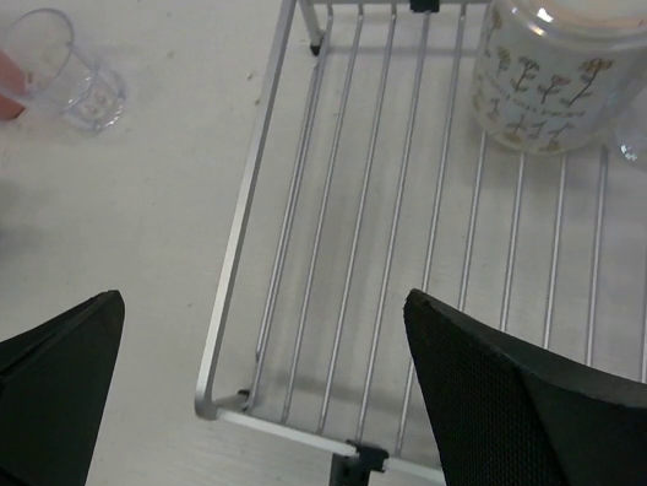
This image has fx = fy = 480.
<question>Splitting the image down the middle and listing items per half, on which half's list, left or right, does the white speckled mug at (555,48) appear?</question>
<answer>right</answer>
<question>Compared with the spot now at the image centre, does the white speckled mug at (555,48) slip out of the picture earlier or later when the camera turns left?</question>
<answer>earlier</answer>
